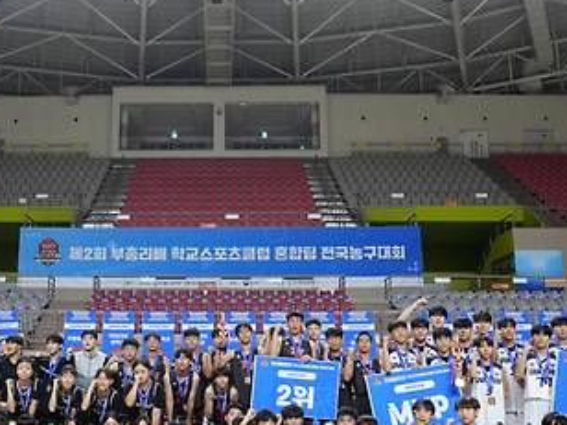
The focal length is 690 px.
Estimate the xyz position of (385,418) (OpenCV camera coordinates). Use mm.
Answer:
(1165, 2381, 7919)

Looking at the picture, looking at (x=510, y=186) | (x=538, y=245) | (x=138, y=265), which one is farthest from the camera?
(x=510, y=186)

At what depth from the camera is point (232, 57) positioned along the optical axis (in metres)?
28.0

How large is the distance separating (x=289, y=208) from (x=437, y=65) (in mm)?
9330

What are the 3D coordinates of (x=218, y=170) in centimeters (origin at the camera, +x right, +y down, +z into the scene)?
(-272, -170, 2830)

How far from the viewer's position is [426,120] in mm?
30664

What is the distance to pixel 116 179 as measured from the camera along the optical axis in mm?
27444

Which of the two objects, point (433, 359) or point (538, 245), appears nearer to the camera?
point (433, 359)

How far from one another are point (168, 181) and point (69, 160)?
4.56 m

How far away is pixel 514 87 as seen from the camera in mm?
30622

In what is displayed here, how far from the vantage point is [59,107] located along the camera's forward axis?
29.7 metres

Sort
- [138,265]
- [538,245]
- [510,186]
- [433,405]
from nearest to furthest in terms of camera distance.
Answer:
[433,405]
[138,265]
[538,245]
[510,186]

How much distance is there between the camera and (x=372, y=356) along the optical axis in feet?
29.2

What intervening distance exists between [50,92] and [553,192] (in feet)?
69.2

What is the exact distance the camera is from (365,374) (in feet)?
27.5

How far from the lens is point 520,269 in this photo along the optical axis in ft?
73.0

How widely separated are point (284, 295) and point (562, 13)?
15.5 metres

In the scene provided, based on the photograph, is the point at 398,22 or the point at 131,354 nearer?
the point at 131,354

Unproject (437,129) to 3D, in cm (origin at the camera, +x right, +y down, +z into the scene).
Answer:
(653, -350, 3060)

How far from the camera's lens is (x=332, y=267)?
19023 millimetres

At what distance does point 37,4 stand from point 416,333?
69.1 ft

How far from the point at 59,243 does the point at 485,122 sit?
19.6 metres

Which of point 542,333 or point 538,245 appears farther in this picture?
point 538,245
